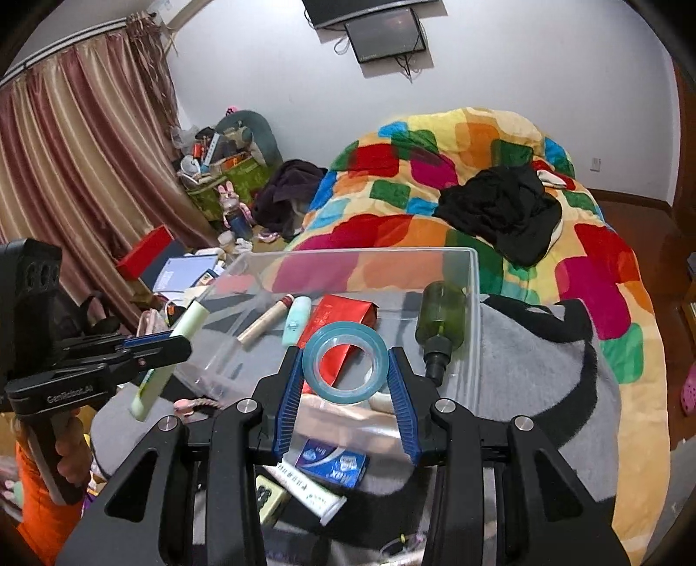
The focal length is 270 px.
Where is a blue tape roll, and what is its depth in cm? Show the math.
Pixel: (332, 335)
Edge pixels: (345, 321), (345, 404)
Apparent span = 404 - 321 = 83 px
Real span ~ 3.7 cm
Distance = focal length * real span / apparent span = 270 * 3.7 / 83 = 12.0 cm
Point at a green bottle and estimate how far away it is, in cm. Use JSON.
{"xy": [443, 307], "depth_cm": 20.6}
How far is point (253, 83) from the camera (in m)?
1.360
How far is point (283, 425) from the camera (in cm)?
7.4
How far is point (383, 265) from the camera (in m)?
0.245
